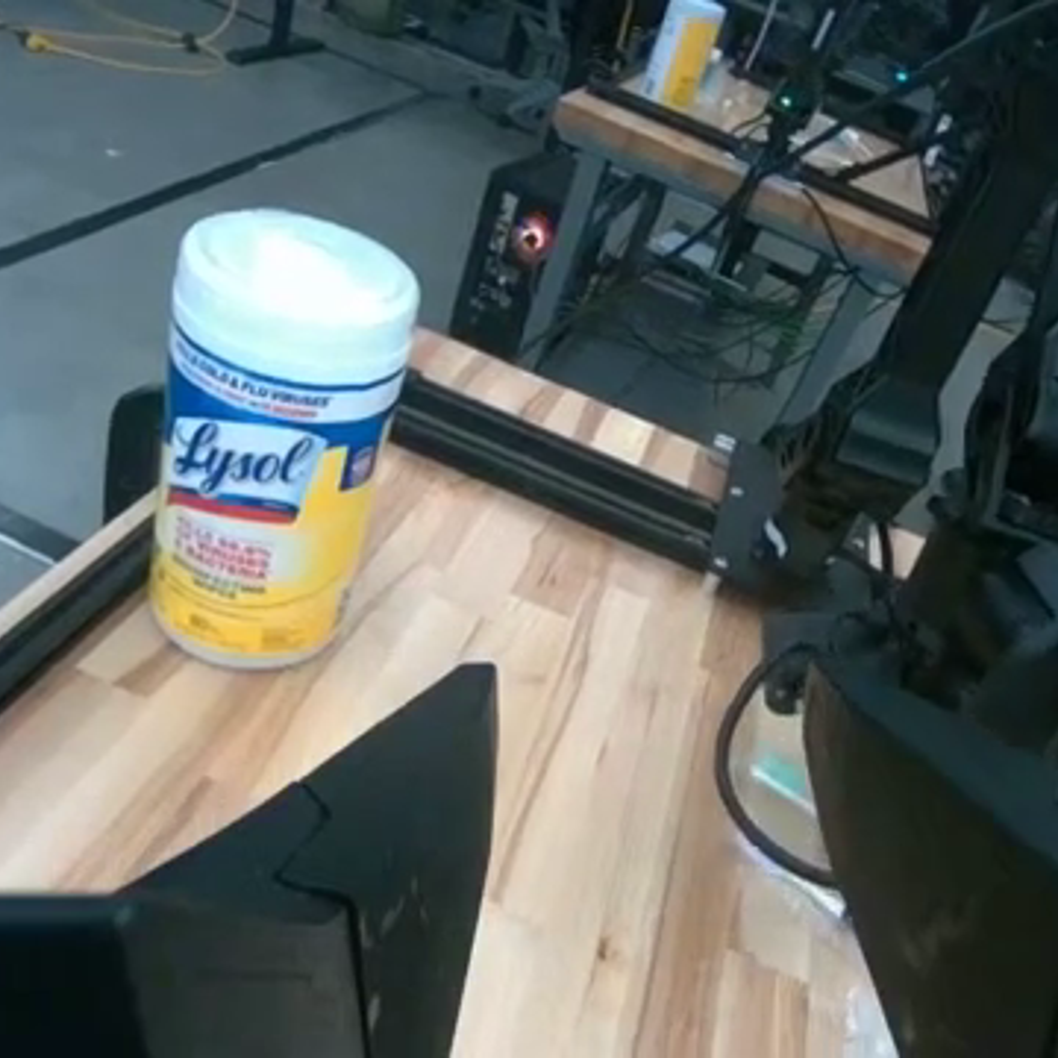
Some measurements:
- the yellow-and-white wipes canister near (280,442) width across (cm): 9.5
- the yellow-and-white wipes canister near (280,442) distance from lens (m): 0.416
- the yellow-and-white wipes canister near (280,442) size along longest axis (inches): 9.0
